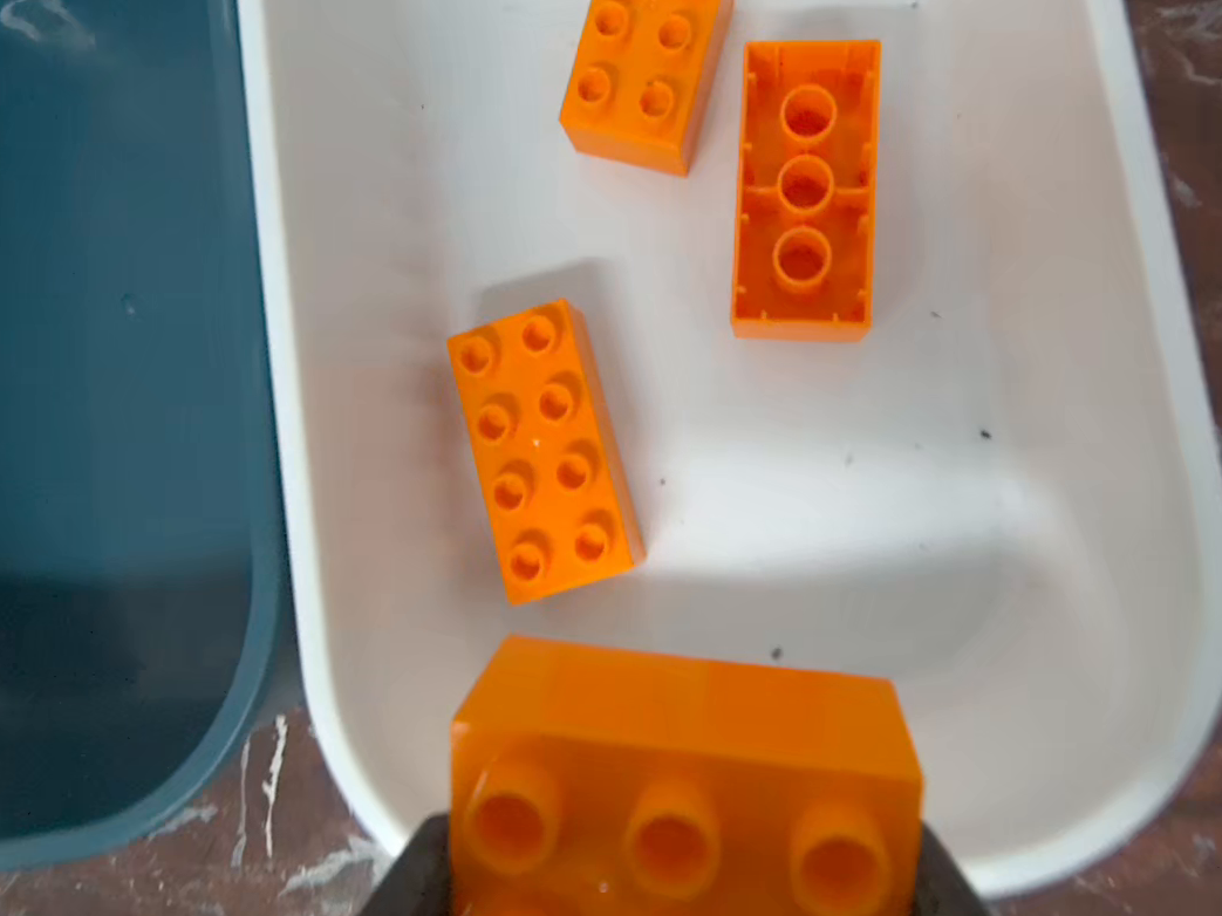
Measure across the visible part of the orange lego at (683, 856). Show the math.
Actual size ≈ 4.2 cm
Endpoints: (450, 830), (912, 883)
Apparent size = √((912 − 450)² + (883 − 830)²) = 465 px
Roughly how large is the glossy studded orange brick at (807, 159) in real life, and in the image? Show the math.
Actual size ≈ 6.5 cm
Endpoints: (800, 339), (812, 42)
Apparent size = √((812 − 800)² + (339 − 42)²) = 297 px
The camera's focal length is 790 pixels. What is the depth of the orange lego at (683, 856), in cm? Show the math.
Distance = focal length × actual size ÷ apparent size = 790 × 4.2 ÷ 465 = 7.1 cm
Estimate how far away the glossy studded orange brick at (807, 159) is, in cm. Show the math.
Distance = focal length × actual size ÷ apparent size = 790 × 6.5 ÷ 297 = 17.3 cm
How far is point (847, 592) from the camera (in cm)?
19.6
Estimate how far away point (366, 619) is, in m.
0.157
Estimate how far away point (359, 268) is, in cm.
17.9
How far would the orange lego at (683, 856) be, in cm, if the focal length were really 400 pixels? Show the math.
Distance = focal length × actual size ÷ apparent size = 400 × 4.2 ÷ 465 = 3.6 cm
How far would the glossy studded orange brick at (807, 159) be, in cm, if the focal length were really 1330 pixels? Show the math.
Distance = focal length × actual size ÷ apparent size = 1330 × 6.5 ÷ 297 = 29.1 cm
